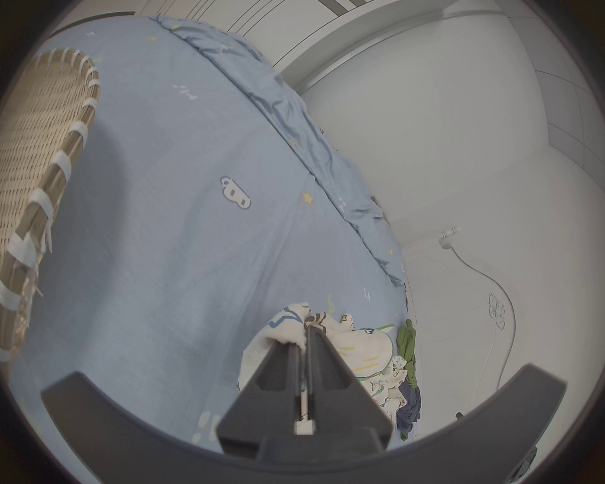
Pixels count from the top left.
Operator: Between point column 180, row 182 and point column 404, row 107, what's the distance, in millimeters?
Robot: Around 1583mm, point to point.
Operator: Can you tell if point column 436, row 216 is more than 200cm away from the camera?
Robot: No.
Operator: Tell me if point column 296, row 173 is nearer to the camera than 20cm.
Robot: No.
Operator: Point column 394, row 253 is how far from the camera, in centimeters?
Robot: About 70.5cm.
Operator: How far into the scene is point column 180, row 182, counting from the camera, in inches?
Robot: I'd say 5.7in.
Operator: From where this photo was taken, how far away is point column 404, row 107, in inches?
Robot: About 36.7in from the camera.
